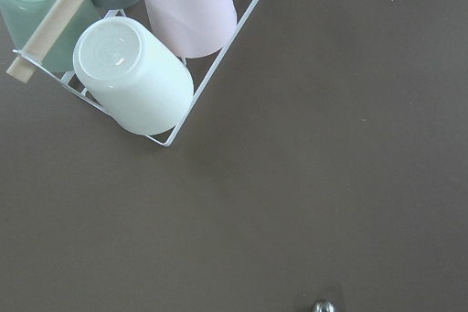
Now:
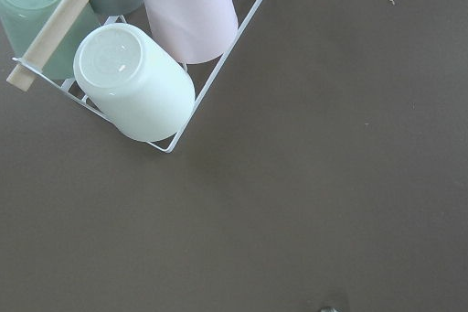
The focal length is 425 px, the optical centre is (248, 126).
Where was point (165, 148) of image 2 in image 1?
[164, 142]
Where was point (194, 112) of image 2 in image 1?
[193, 106]
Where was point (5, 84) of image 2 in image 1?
[5, 76]
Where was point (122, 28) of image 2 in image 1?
[122, 22]
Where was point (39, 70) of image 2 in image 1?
[39, 63]
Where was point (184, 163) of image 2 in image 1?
[182, 156]
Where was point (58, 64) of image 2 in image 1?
[58, 57]
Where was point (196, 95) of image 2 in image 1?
[195, 89]
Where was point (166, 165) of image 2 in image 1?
[165, 158]
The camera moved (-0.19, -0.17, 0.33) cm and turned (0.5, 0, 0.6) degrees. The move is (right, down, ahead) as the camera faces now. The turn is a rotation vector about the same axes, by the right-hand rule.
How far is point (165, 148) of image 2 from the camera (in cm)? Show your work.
Match in image 1: (164, 142)
Lens distortion: small
Without the rotation = (164, 142) rotated by (-0.5, 0, -0.6) degrees = (164, 147)
Parallax in x = 164 - 165 = -1 px, too small to triangulate
Depth ~ 43.4 cm
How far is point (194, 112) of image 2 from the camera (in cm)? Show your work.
Match in image 1: (193, 106)
Lens distortion: small
Without the rotation = (193, 106) rotated by (-0.5, 0, -0.6) degrees = (193, 110)
Parallax in y = 110 - 112 = -2 px, too small to triangulate
Depth ~ 44.1 cm
